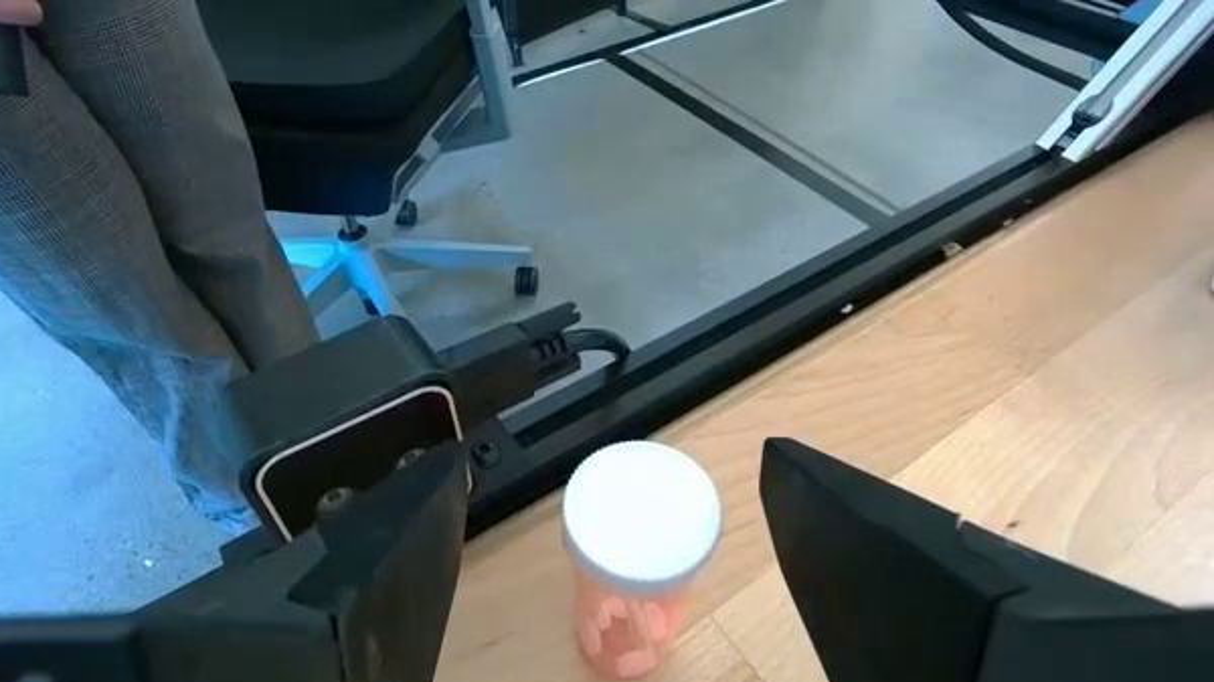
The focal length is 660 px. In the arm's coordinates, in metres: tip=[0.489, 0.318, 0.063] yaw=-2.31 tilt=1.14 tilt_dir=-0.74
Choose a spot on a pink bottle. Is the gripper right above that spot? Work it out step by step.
Pink bottle: at (640, 557)
Spot straight below the gripper: (624, 486)
Error right in the image ~ 0.002 m
Error up in the image ~ -0.012 m
Image right, in the arm's axes = (cos(yaw), sin(yaw)) = (cos(-2.31), sin(-2.31)) = (-0.674, -0.739)
Image up, in the arm's axes = (-sin(yaw), cos(yaw)) = (0.739, -0.674)
Move = error right * image right + error up * image up = 0.002 * (-0.674, -0.739) + (-0.012) * (0.739, -0.674) = (-0.010, 0.007) m
New position = tip + move = (0.489, 0.318) + (-0.010, 0.007) = (0.479, 0.325) m
Distance to move = sqrt((-0.010)**2 + 0.007**2) = 0.012 m
Lined up (within 0.02 m)? 0.012 < 0.02, so yes
